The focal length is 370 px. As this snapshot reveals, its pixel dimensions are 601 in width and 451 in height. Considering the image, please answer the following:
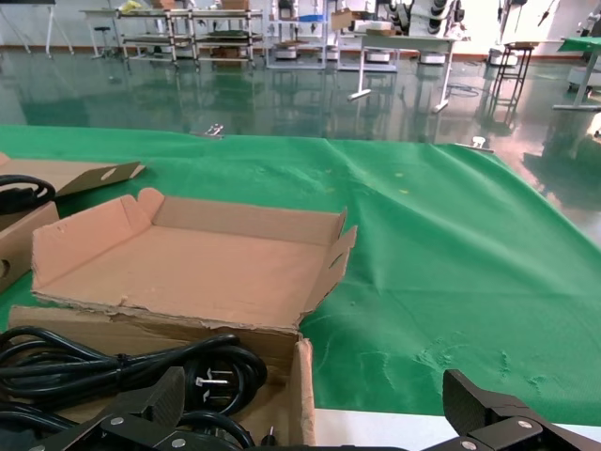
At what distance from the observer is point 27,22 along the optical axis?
5.348 m

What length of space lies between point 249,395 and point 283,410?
0.092ft

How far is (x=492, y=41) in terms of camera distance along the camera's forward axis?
437.1cm

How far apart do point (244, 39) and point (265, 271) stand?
5170 millimetres

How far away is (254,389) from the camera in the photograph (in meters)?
0.238

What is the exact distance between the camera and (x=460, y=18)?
2838mm

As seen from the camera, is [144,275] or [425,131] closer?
[144,275]

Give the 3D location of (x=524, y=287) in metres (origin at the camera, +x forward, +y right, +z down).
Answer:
(0.353, 0.215, 0.059)

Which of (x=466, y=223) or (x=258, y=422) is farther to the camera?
(x=466, y=223)

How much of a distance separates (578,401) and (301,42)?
5208mm

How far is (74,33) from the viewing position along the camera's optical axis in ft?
17.827

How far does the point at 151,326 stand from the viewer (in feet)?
0.908

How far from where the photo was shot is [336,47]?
4716 mm

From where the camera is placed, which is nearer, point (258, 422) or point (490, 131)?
point (258, 422)

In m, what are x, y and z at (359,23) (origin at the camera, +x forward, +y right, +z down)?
(3.067, 0.476, -1.716)

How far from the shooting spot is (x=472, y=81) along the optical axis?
4.225m

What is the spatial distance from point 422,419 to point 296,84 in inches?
170.20
